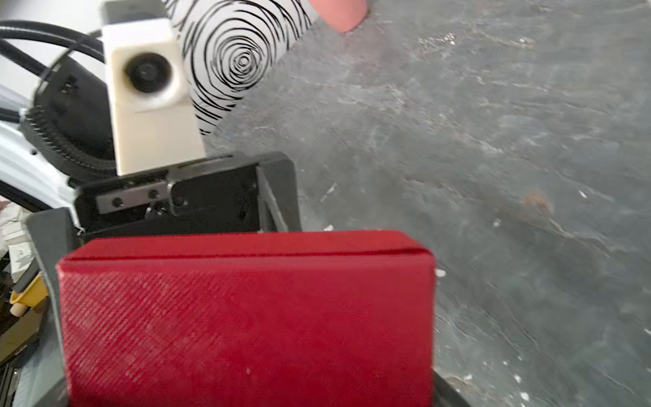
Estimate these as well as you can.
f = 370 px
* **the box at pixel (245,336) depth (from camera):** 0.077 m.
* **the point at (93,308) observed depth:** 0.070 m.
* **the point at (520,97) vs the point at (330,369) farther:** The point at (520,97).
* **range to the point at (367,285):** 0.081 m.
